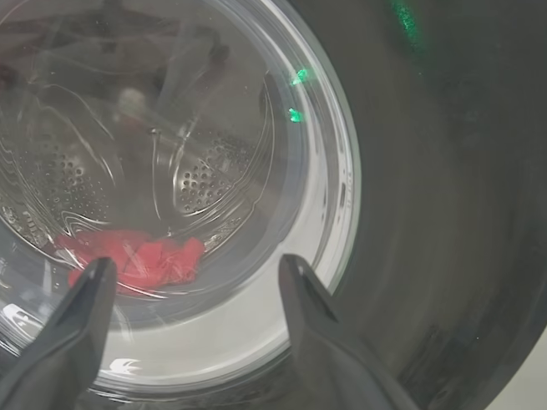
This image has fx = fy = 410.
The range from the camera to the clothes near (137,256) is 0.396 m.
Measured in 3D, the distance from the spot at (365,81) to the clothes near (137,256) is 0.261 m.
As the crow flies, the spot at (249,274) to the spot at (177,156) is 0.130 m.
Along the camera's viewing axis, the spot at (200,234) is 0.402 m out.
